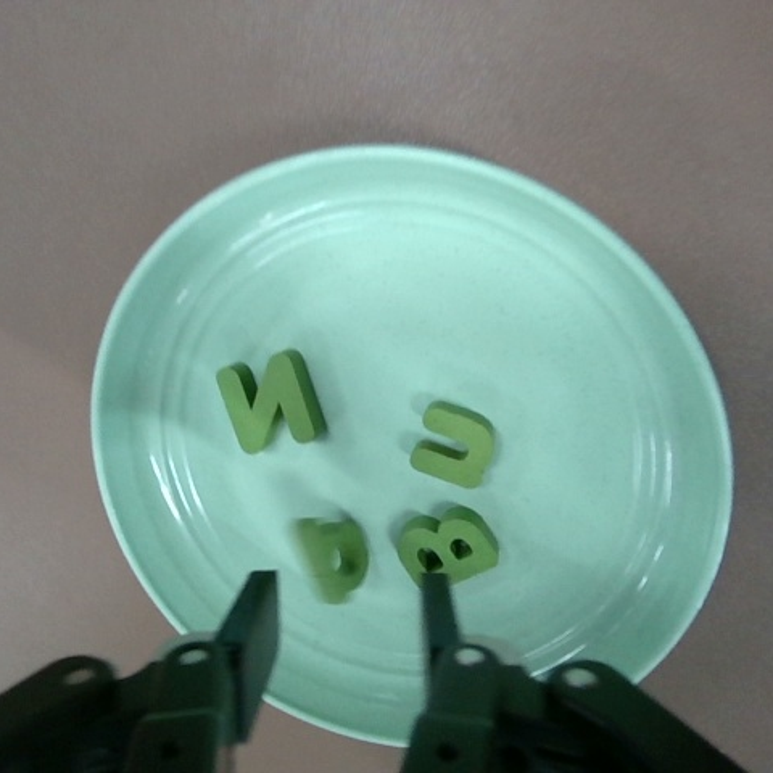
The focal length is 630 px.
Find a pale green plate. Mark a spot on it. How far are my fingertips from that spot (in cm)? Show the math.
Where the fingertips would meet: pixel (346, 629), depth ~ 16.4 cm
Pale green plate: pixel (398, 210), depth ~ 18.2 cm
Forward = object depth - fingertip depth = 18.2 - 16.4 = 1.8 cm
Right of the fingertips ~ 1.4 cm
Down from the fingertips ~ -11.6 cm
Distance = sqrt(forward**2 + right**2 + down**2) = sqrt(1.8**2 + 1.4**2 + (-11.6)**2) = 11.8 cm
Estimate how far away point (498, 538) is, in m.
0.212
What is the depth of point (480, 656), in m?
0.117
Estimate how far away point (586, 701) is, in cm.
10.2
